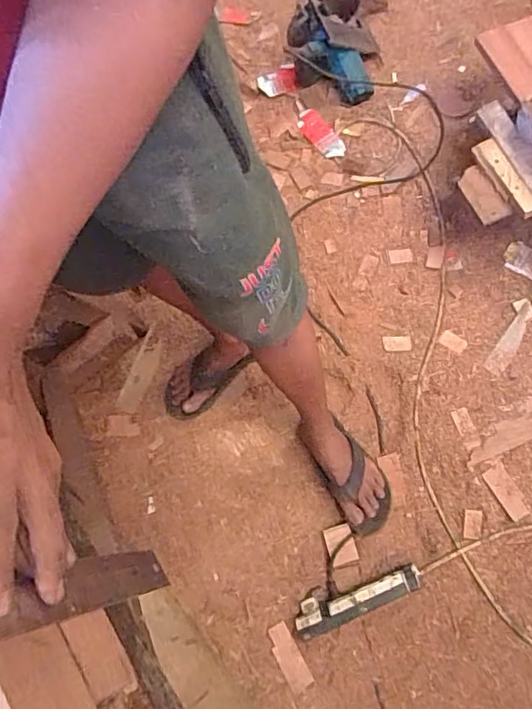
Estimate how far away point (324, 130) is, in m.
1.385
